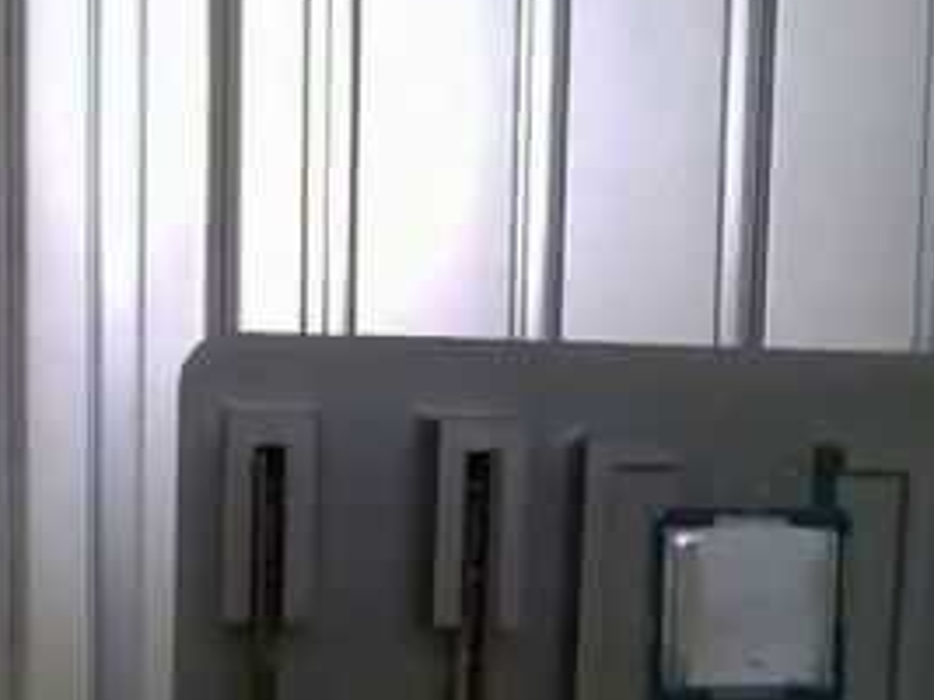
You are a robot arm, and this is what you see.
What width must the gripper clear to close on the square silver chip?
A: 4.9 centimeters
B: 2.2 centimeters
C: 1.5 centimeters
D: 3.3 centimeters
D

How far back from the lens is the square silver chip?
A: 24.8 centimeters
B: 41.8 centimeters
A

